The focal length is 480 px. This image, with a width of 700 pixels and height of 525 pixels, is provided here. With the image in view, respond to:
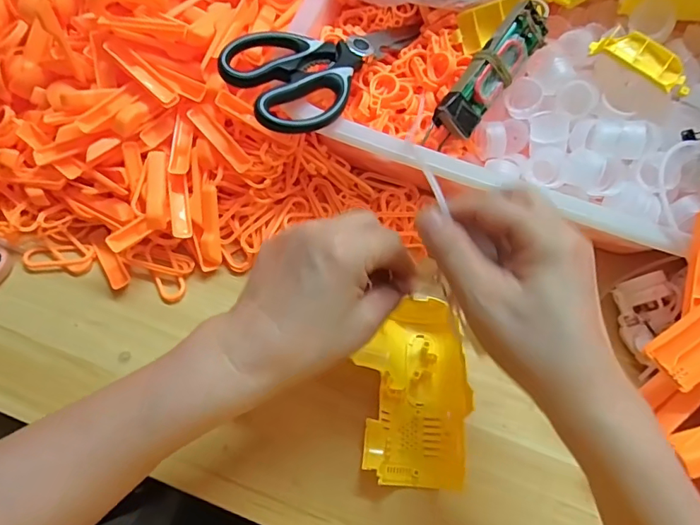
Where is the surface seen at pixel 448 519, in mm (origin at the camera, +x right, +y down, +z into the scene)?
(69, 178, 335)

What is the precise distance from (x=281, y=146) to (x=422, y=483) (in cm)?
27.3

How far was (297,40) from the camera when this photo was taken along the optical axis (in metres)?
0.355

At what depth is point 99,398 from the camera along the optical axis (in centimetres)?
25.1

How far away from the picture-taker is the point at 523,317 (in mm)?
216

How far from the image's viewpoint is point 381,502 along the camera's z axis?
1.104 feet

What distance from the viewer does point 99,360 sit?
0.364 meters

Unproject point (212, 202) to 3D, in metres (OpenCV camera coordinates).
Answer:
(-0.107, -0.047, 0.376)

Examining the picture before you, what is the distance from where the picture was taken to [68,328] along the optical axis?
0.372 metres

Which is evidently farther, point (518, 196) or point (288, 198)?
point (288, 198)

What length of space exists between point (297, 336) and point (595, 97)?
0.286m

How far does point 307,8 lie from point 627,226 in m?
0.297

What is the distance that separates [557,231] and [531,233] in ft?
0.038

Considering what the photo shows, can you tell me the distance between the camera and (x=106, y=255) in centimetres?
39.3

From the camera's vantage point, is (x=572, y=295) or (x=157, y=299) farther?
(x=157, y=299)

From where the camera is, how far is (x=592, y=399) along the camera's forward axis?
0.677 ft

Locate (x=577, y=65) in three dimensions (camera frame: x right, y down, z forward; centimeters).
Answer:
(18.4, -15.9, 38.6)

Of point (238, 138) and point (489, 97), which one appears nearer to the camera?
point (489, 97)

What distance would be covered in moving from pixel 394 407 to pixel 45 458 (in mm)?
214

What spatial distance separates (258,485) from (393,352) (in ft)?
0.440

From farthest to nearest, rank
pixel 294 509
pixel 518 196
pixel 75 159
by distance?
pixel 75 159
pixel 294 509
pixel 518 196

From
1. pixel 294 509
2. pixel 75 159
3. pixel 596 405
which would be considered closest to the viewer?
pixel 596 405

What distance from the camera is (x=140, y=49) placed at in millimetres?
372
